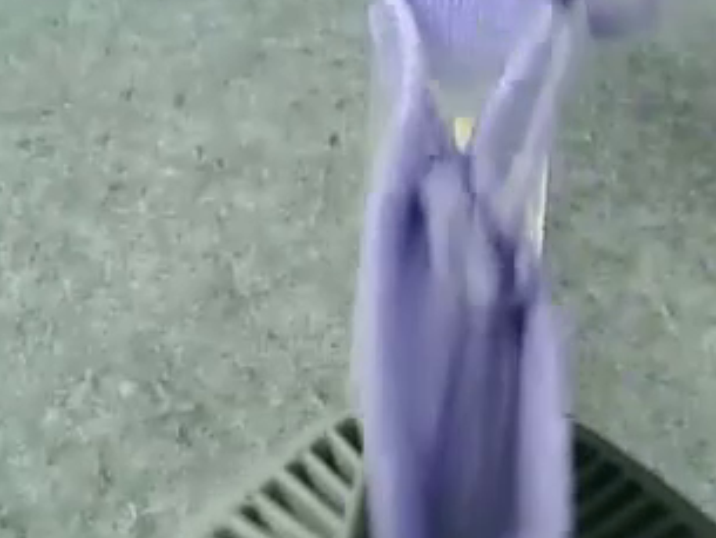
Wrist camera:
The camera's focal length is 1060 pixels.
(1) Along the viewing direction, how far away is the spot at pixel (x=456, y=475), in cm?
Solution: About 11.5 cm.
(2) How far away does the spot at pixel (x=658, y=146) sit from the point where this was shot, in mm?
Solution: About 373 mm.
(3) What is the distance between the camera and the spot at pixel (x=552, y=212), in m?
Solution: About 0.357 m.
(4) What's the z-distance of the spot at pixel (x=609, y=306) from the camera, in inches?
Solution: About 13.6 in.
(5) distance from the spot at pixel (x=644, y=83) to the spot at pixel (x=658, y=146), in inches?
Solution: About 1.1 in.
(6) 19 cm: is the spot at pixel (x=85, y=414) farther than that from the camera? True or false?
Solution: True.
